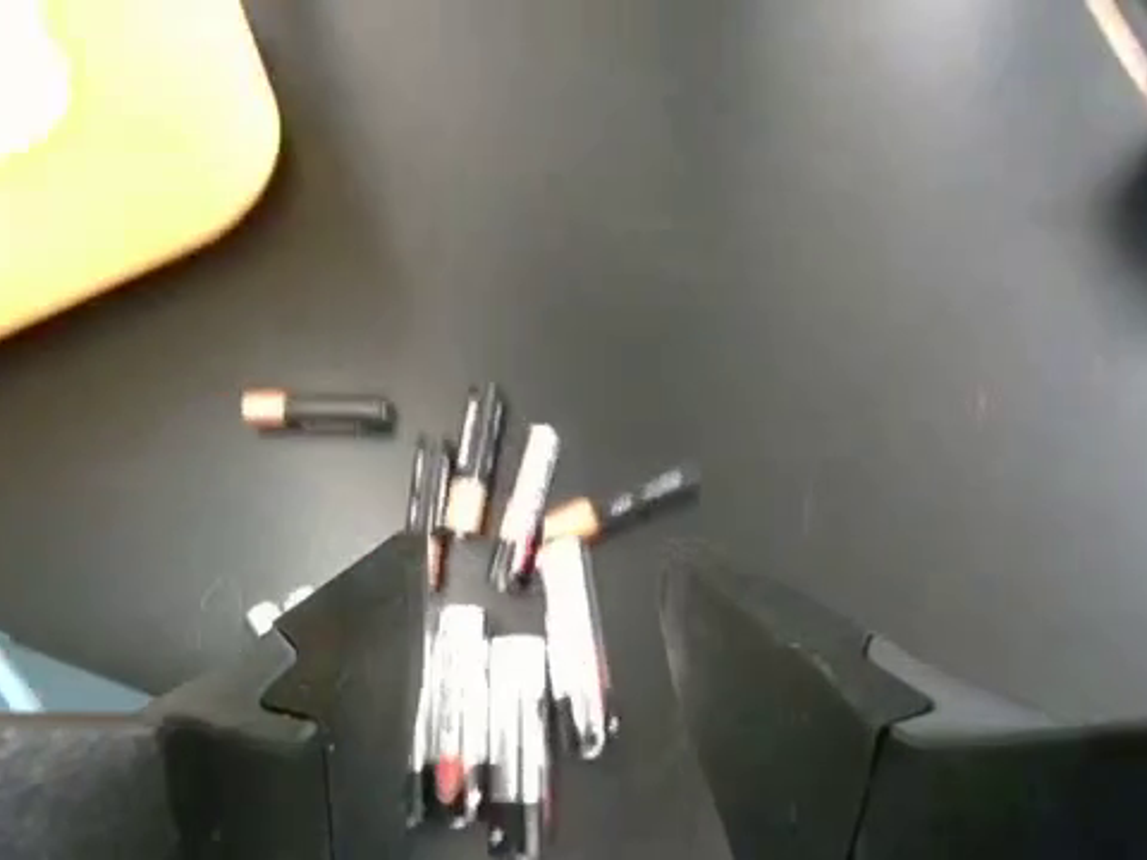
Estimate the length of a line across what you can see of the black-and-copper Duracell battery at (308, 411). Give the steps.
Physical span ≈ 4.6 cm
Edges: (241, 408), (394, 416)
Span in pixels = sqrt((394 - 241)^2 + (416 - 408)^2) = 153 px
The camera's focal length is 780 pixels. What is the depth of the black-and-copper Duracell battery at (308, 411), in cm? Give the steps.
Distance from the camera = focal length * physical span / span in pixels = 780 * 4.6 / 153 = 23.5 cm
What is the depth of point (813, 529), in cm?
20.1
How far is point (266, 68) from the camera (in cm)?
28.7
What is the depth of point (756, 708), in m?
0.076
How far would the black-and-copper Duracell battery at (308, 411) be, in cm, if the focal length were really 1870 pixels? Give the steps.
Distance from the camera = focal length * physical span / span in pixels = 1870 * 4.6 / 153 = 56.2 cm
